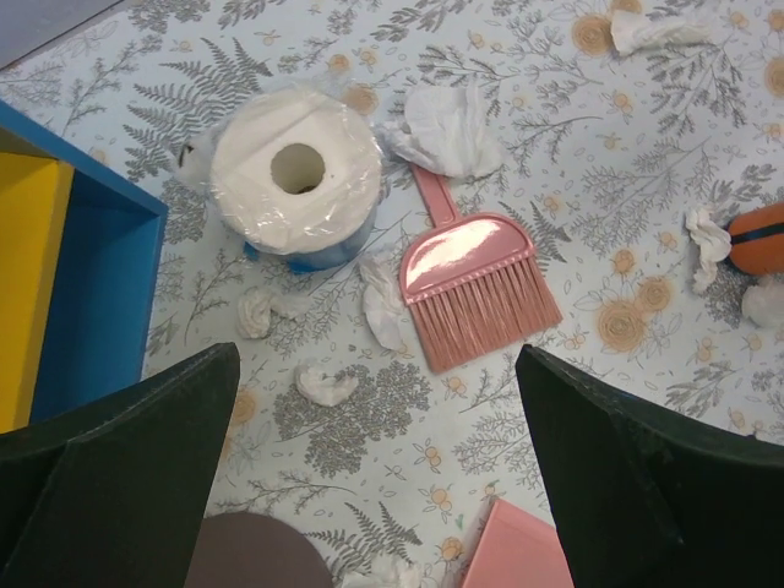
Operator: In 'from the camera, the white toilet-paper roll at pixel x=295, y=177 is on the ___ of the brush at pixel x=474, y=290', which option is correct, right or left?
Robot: left
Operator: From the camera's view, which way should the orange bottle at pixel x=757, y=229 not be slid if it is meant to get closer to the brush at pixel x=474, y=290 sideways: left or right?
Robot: right
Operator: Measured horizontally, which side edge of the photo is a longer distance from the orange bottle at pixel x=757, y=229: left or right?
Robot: left
